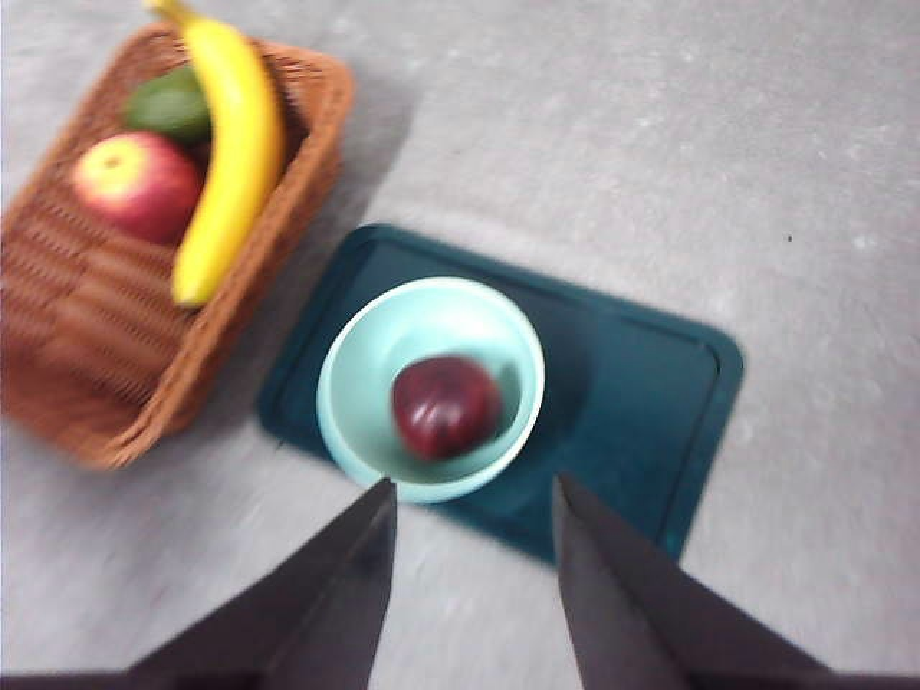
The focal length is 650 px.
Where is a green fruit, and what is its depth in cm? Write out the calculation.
Position in the image: (170, 105)
Opposite edges: (125, 127), (204, 100)
Size in the image = √((204 - 125)² + (127 - 100)²) = 83 px
Real size ≈ 5.9 cm
Distance from the camera = focal length × real size / size in the image = 650 × 5.9 / 83 = 46.2 cm
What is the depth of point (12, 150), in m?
0.55
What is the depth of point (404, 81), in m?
0.49
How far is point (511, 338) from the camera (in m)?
0.36
